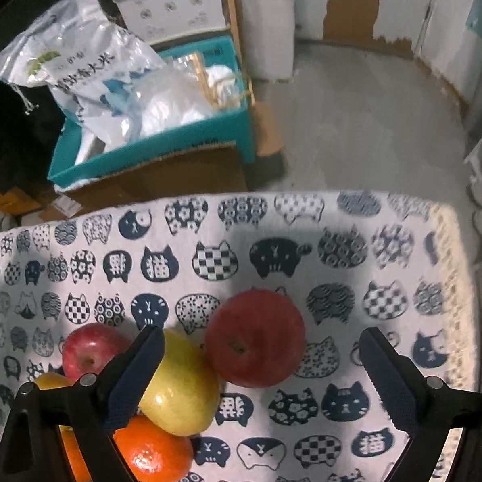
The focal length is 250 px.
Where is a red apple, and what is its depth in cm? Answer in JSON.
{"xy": [255, 337], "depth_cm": 14.6}
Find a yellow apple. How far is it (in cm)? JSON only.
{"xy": [181, 387], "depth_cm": 14.3}
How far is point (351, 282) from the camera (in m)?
0.199
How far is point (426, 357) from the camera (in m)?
0.167
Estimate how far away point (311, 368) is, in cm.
19.2
